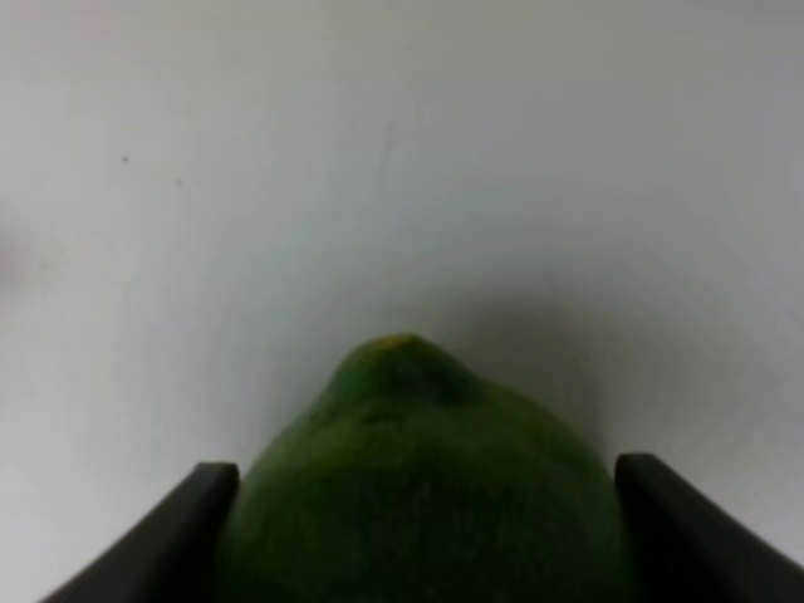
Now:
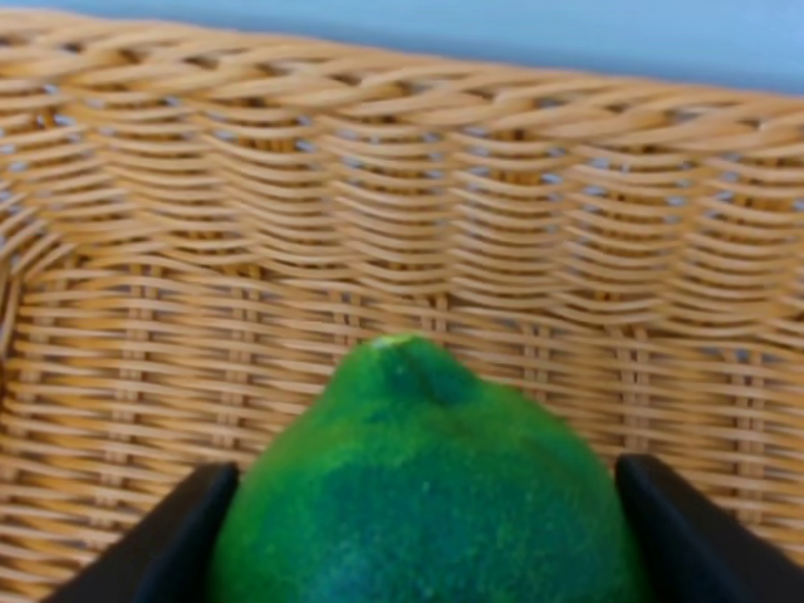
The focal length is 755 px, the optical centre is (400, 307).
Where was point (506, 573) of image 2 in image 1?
moved
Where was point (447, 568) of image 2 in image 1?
moved
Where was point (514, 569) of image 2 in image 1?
moved
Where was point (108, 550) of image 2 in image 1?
on the gripper
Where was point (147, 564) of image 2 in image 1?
on the gripper
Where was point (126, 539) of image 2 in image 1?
on the gripper
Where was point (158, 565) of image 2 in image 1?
on the gripper
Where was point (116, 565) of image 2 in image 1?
on the gripper
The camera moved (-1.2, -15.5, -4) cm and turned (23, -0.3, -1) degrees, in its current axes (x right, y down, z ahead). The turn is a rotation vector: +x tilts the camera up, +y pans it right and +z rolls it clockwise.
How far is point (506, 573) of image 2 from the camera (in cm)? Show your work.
In image 1: it moved, so can't triangulate
Estimated depth ≈ 9.0 cm
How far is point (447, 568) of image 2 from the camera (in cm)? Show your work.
In image 1: it moved, so can't triangulate
Estimated depth ≈ 8.9 cm
